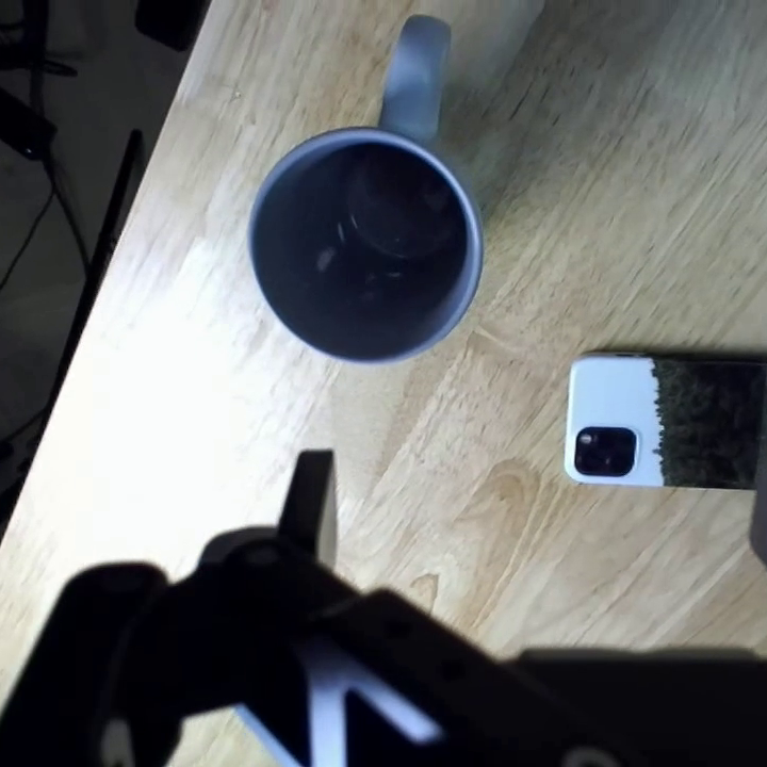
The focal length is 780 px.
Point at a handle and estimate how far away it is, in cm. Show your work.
Position in the image: (411, 102)
Edge pixels: (386, 73), (443, 82)
Size in the image = √((443 - 386)² + (82 - 73)²) = 58 px
True size ≈ 2.0 cm
Depth = focal length · true size / size in the image = 780 · 2.0 / 58 = 26.9 cm
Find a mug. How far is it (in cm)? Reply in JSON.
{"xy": [363, 225], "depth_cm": 39.3}
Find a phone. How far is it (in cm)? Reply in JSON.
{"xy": [676, 419], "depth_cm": 41.1}
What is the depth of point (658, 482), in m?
0.426
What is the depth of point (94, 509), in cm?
49.5
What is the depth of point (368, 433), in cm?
44.9
